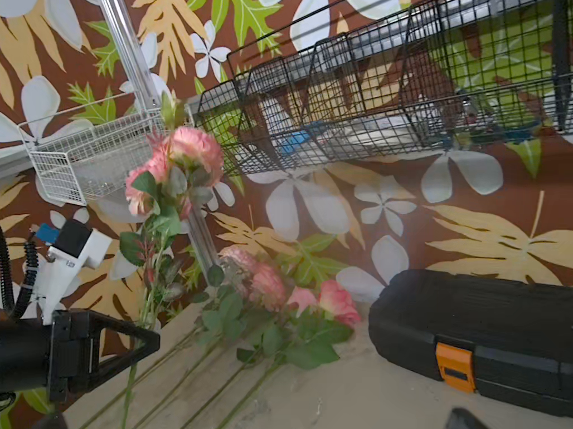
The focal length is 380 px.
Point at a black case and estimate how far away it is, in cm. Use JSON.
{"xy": [539, 333], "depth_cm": 39.6}
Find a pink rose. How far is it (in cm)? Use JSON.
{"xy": [335, 300], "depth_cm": 61.0}
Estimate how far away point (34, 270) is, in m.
0.335
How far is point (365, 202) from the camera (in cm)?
62.3
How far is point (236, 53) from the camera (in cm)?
65.5
